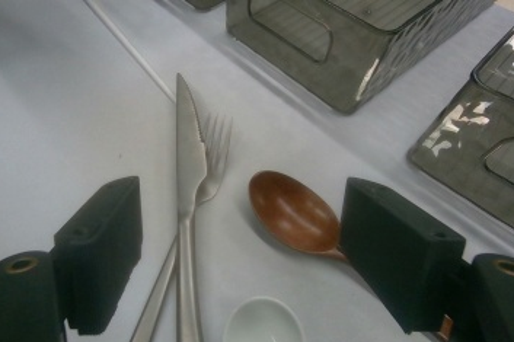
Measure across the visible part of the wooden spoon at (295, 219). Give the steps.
True size ≈ 3.9 cm
Edge pixels: (278, 240), (317, 195)
Size in the image = sqrt((317 - 278)^2 + (240 - 195)^2) = 60 px
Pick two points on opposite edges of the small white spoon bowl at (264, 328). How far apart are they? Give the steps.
True size ≈ 3.6 cm
Edge pixels: (227, 323), (299, 323)
Size in the image = 299 - 227 = 72 px
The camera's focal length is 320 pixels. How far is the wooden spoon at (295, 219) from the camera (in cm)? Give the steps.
Distance from the camera = focal length * true size / size in the image = 320 * 3.9 / 60 = 20.8 cm
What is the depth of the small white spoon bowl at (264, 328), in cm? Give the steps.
Distance from the camera = focal length * true size / size in the image = 320 * 3.6 / 72 = 16.0 cm
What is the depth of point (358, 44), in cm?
20.3
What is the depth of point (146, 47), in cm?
30.3
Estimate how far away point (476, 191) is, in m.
0.203
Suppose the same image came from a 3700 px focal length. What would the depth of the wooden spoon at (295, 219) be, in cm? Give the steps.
Distance from the camera = focal length * true size / size in the image = 3700 * 3.9 / 60 = 240.5 cm
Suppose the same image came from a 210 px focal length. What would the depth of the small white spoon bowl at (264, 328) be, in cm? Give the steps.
Distance from the camera = focal length * true size / size in the image = 210 * 3.6 / 72 = 10.5 cm
